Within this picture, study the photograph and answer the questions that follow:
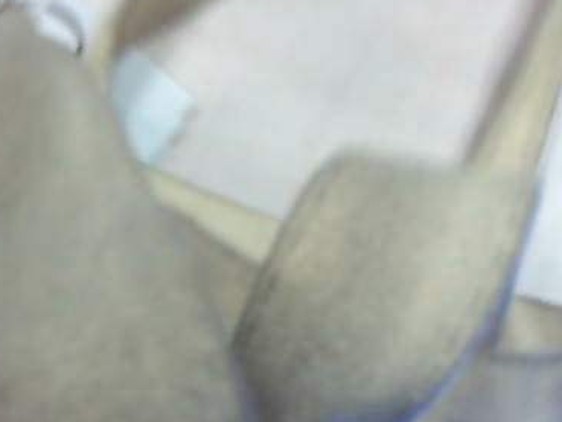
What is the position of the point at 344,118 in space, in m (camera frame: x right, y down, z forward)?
(0.026, -0.038, 0.287)

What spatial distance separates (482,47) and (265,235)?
119mm

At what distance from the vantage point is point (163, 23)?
30.2cm

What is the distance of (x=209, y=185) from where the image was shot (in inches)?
11.14

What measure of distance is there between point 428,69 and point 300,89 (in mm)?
54

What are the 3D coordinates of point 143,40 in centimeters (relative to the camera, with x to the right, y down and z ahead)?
(-5.7, -7.1, 30.0)

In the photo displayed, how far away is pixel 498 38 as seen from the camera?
28.9 cm

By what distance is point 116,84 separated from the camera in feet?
0.965

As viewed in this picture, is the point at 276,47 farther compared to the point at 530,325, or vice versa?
the point at 276,47

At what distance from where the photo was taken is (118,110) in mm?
292

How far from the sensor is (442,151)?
279 mm

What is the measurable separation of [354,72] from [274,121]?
3.9cm

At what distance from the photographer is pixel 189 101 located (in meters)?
0.293

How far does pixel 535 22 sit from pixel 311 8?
9.3 centimetres

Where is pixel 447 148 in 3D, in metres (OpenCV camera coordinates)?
(0.067, -0.025, 0.279)

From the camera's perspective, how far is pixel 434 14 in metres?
0.294

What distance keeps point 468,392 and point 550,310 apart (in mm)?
45

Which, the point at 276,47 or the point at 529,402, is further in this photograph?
the point at 276,47

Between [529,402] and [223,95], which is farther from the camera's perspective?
[223,95]

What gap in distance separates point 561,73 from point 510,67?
2.0cm

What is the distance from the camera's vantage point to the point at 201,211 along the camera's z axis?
273 millimetres
